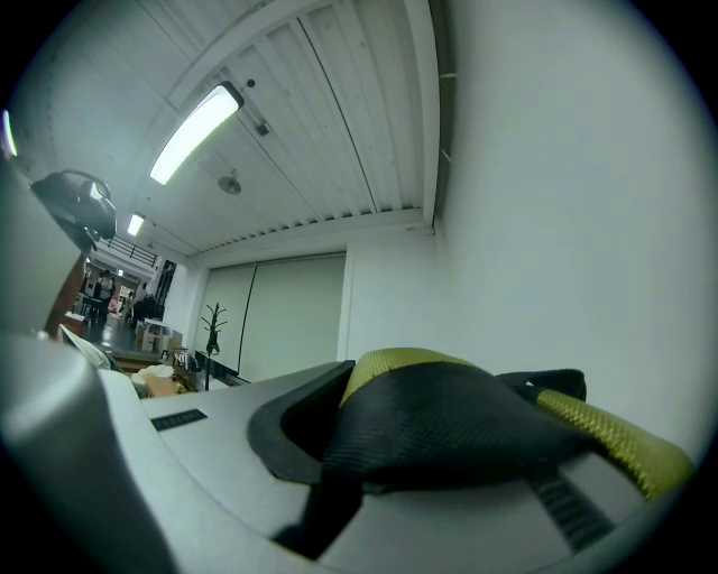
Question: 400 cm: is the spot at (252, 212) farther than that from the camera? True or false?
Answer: False.

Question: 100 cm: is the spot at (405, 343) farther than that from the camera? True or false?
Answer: True.

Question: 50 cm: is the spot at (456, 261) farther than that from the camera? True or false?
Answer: True.

